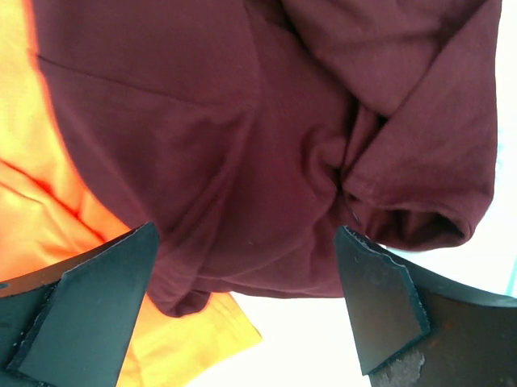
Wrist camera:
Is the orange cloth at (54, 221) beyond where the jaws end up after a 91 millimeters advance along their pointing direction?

nope

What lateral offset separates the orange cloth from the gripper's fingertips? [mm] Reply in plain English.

Roughly 157 millimeters to the left.

